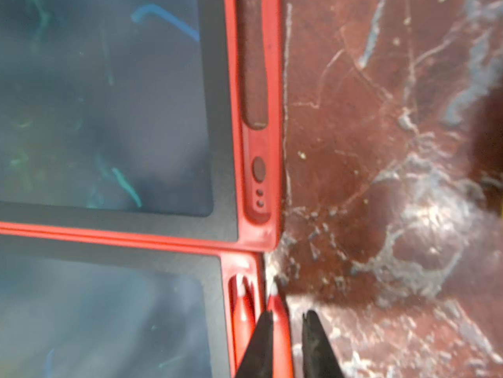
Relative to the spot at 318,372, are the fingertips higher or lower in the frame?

In the frame, the fingertips appear higher than the spot at 318,372.

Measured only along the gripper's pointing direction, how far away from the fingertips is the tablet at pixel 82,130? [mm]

34 millimeters along the approach axis.

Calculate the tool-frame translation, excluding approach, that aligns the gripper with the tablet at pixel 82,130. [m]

Go 0.079 meters left and 0.056 meters up.

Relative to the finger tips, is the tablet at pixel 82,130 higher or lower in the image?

In the image, the tablet at pixel 82,130 appears higher than the finger tips.

